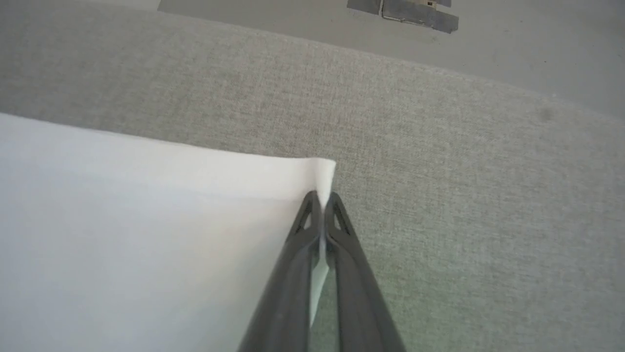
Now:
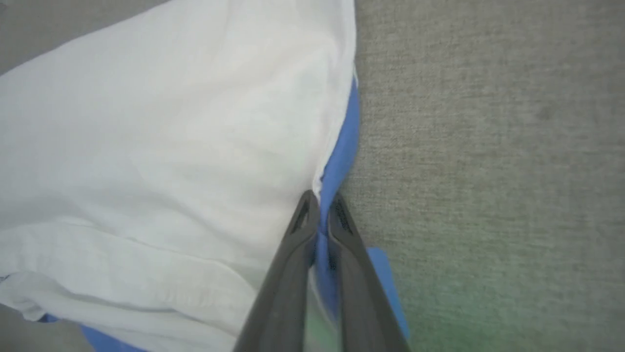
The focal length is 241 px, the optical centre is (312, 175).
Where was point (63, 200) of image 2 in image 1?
out of view
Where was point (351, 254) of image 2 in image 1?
on the gripper
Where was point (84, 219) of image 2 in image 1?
out of view
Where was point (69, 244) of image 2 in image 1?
out of view
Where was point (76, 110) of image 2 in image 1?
out of view
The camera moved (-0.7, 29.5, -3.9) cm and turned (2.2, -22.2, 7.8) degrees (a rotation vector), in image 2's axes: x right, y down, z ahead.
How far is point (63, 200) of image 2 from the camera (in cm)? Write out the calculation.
Match in image 1: out of view, so can't triangulate
Depth: about 15.5 cm
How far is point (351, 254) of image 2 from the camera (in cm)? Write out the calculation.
Match in image 1: it moves with the camera, so can't triangulate
Depth: about 7.1 cm
